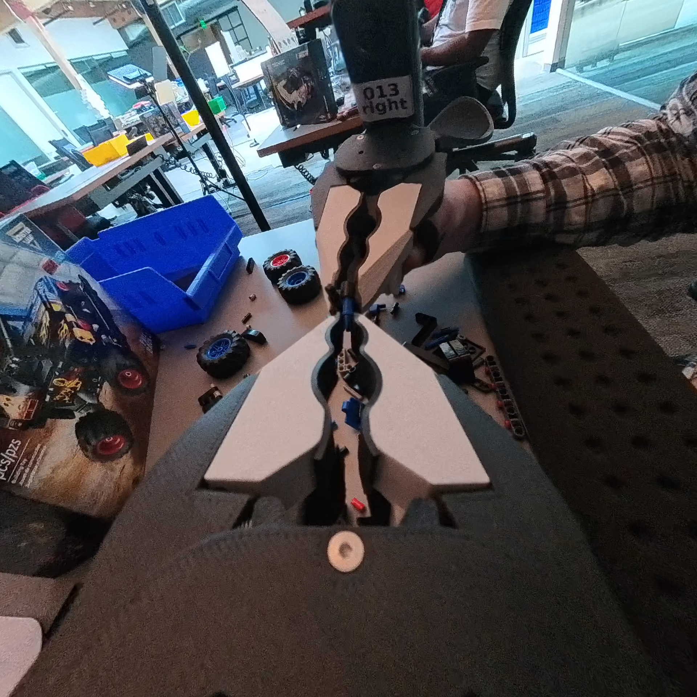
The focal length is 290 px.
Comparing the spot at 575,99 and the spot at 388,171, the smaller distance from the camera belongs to the spot at 388,171.
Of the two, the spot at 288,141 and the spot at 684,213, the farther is the spot at 288,141.
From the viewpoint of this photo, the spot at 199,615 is 42 millimeters away.
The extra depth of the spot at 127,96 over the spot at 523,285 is 4600 millimeters.
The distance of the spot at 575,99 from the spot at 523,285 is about 3358 millimeters.
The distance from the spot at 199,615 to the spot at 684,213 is 444 millimeters.
